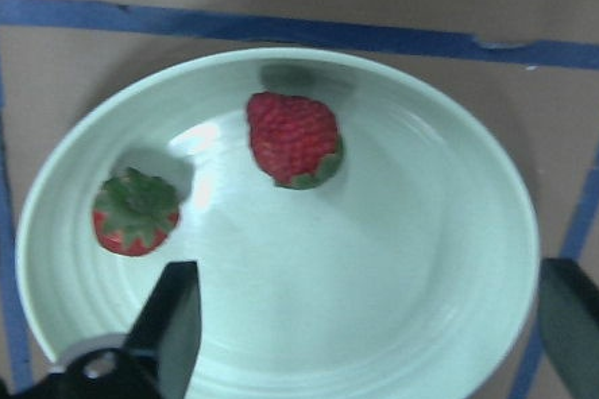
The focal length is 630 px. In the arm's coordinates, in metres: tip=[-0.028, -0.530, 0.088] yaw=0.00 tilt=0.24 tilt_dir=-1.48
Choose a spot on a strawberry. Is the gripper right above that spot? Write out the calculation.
Strawberry: at (296, 143)
Going straight down, the gripper lands at: (354, 136)
Error right in the image ≈ -0.020 m
Error up in the image ≈ 0.011 m
Image right, in the arm's axes = (cos(yaw), sin(yaw)) = (cos(0.00), sin(0.00)) = (1.000, 0.000)
Image up, in the arm's axes = (-sin(yaw), cos(yaw)) = (0.000, 1.000)
Move = error right * image right + error up * image up = -0.020 * (1.000, 0.000) + 0.011 * (0.000, 1.000) = (-0.020, 0.011) m
Target = tip + move = (-0.028, -0.530) + (-0.020, 0.011) = (-0.048, -0.519) m
Distance to move = sqrt((-0.020)^2 + 0.011^2) = 0.023 m
Lined up (within 0.02 m)? 0.023 >= 0.02, so no
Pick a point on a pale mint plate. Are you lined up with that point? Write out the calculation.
Pale mint plate: at (368, 295)
Going straight down, the gripper lands at: (354, 136)
Error right in the image ≈ 0.006 m
Error up in the image ≈ -0.077 m
Image right, in the arm's axes = (cos(yaw), sin(yaw)) = (cos(0.00), sin(0.00)) = (1.000, 0.000)
Image up, in the arm's axes = (-sin(yaw), cos(yaw)) = (0.000, 1.000)
Move = error right * image right + error up * image up = 0.006 * (1.000, 0.000) + (-0.077) * (0.000, 1.000) = (0.006, -0.077) m
Target = tip + move = (-0.028, -0.530) + (0.006, -0.077) = (-0.022, -0.607) m
Distance to move = sqrt(0.006^2 + (-0.077)^2) = 0.077 m
Lined up (within 0.02 m)? 0.077 >= 0.02, so no
